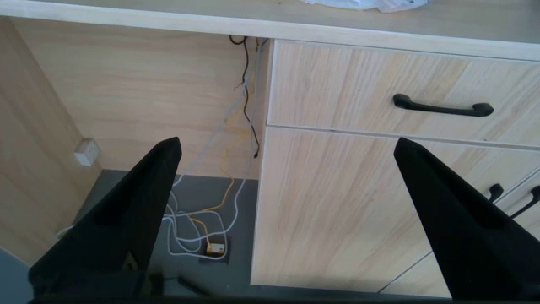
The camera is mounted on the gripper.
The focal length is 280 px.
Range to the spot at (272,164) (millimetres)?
456
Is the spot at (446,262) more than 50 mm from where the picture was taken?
yes
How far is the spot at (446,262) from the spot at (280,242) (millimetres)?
630
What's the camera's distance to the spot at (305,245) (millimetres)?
702
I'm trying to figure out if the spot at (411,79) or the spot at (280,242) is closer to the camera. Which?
spot at (411,79)
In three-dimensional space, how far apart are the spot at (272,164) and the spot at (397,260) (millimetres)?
531
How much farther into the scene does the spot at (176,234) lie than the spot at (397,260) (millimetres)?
375
